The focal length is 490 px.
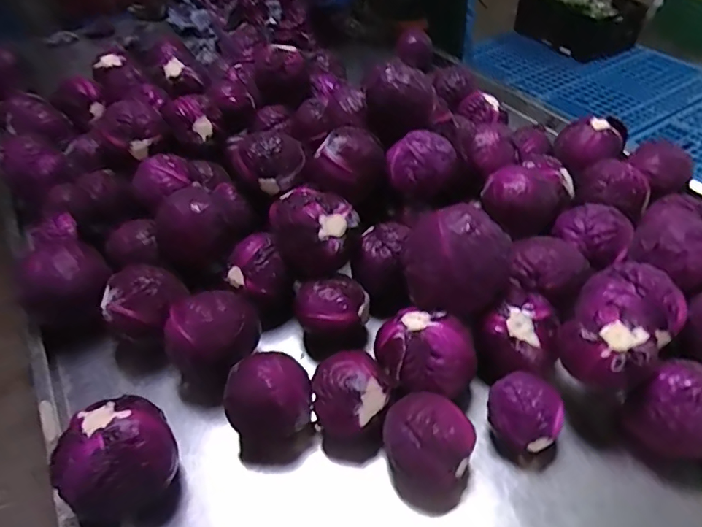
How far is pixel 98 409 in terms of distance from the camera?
0.539 m

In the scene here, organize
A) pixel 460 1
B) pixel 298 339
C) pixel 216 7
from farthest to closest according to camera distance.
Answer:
pixel 216 7
pixel 460 1
pixel 298 339

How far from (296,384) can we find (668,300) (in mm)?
473

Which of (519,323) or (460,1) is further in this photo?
(460,1)

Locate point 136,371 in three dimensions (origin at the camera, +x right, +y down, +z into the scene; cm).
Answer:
(-32.6, 16.3, 74.7)

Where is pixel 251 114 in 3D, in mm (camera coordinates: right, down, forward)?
(-193, -289, 964)

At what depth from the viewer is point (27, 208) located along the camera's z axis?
3.253 feet

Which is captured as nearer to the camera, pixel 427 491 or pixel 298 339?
pixel 427 491

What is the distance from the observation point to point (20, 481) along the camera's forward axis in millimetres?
1489

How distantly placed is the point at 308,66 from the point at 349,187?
1.769 feet

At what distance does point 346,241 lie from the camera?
2.276 ft

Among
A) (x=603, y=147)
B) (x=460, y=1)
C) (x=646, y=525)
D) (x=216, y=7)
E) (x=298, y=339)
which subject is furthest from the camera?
(x=216, y=7)

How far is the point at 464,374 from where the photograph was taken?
1.989ft

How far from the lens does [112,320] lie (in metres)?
0.666

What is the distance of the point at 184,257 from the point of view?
757 mm

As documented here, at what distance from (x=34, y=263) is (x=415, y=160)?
0.568 m

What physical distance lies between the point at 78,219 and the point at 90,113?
432 millimetres

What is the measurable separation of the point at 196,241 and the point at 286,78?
0.493 meters

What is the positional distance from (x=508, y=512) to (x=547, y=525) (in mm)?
44

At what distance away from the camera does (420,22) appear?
4.813ft

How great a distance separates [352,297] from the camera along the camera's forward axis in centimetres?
68.6

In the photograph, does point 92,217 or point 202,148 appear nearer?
point 92,217

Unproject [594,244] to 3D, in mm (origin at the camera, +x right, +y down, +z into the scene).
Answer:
(366, -29, 741)
